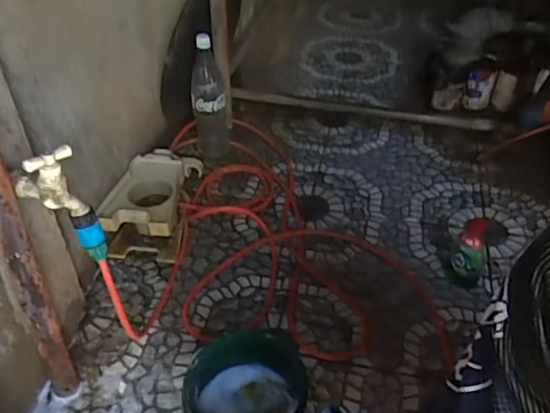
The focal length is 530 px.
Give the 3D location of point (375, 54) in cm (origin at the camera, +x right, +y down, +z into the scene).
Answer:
(34.8, -52.8, 183.3)

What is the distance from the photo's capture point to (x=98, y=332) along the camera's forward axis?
99.1cm

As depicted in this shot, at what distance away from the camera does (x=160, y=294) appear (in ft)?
3.503

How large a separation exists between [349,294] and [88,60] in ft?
2.212

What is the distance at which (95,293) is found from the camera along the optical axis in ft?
3.487

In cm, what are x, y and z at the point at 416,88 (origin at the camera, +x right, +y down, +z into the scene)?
(44.2, -36.9, 164.6)

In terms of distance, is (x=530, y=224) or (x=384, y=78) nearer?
(x=530, y=224)

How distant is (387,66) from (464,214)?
2.494ft

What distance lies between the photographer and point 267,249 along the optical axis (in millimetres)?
1149

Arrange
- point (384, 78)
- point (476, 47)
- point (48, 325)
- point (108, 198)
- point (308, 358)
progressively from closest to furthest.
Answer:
point (48, 325)
point (308, 358)
point (108, 198)
point (476, 47)
point (384, 78)

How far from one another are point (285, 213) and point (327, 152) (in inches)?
11.07

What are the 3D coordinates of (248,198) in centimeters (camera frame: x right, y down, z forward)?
(-6.5, -2.1, 128.1)

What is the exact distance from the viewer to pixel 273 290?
106.2cm

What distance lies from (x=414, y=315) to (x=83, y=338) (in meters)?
0.630

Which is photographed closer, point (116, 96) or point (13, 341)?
point (13, 341)

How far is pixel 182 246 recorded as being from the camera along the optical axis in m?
1.156

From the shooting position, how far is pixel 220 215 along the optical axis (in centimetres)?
121.8

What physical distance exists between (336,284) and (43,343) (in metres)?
0.553

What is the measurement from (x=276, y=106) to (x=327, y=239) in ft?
1.848

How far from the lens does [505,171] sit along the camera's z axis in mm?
1298

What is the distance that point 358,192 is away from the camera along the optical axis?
1281mm

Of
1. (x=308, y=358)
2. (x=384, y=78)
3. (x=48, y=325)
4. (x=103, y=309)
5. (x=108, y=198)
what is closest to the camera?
(x=48, y=325)

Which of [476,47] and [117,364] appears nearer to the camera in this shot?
[117,364]
